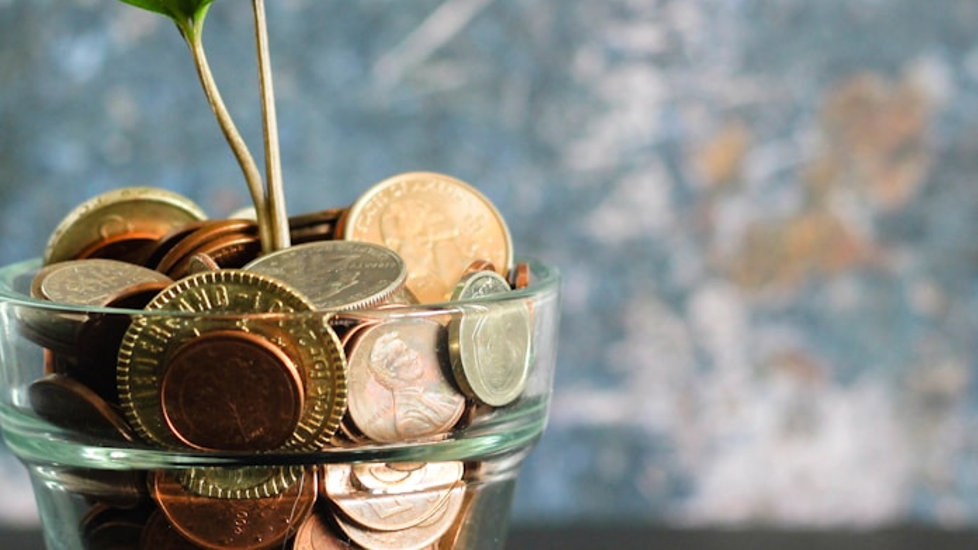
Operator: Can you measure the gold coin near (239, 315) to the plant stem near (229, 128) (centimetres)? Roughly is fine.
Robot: 4 cm.
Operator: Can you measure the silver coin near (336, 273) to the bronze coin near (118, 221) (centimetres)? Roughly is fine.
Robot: 5 cm.
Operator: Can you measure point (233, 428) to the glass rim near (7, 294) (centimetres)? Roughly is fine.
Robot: 3 cm.
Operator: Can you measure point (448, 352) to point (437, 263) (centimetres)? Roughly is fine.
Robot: 4 cm.
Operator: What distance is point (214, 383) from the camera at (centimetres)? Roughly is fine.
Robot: 21 cm.
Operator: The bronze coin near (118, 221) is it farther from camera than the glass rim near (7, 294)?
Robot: Yes.
